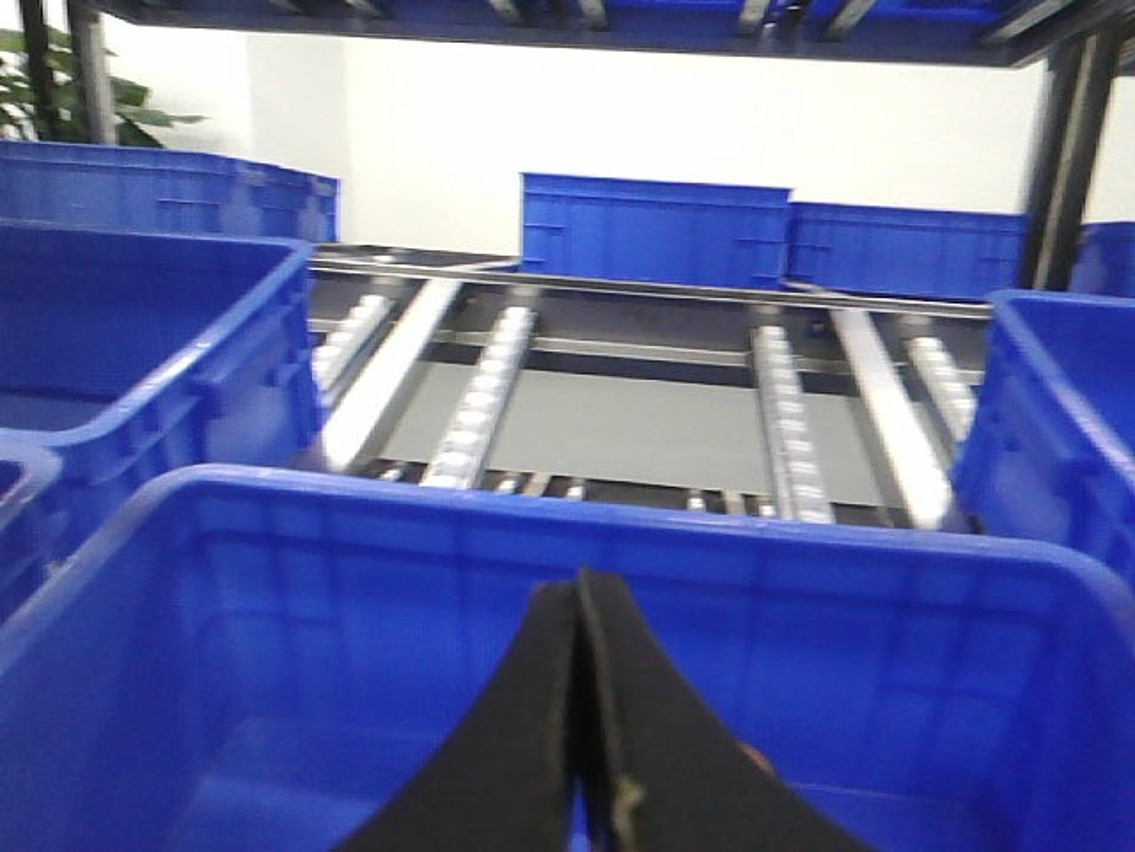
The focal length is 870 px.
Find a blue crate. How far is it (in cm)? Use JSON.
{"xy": [245, 661], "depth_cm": 44.8}
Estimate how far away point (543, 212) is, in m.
1.256
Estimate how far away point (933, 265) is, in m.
1.478
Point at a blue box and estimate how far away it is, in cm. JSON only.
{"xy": [589, 226], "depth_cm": 125.6}
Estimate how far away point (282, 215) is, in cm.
153.8
